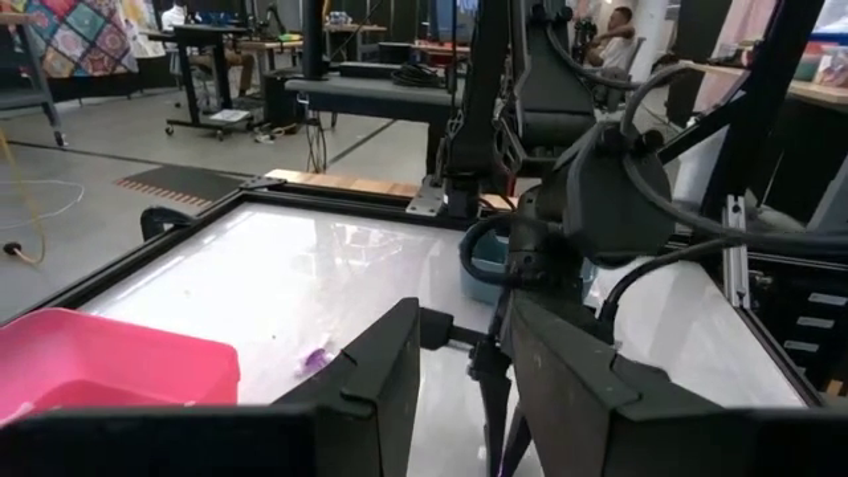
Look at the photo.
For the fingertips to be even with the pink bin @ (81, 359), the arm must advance 20.0 centimeters.
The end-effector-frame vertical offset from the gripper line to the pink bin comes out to 15.6 centimeters down.
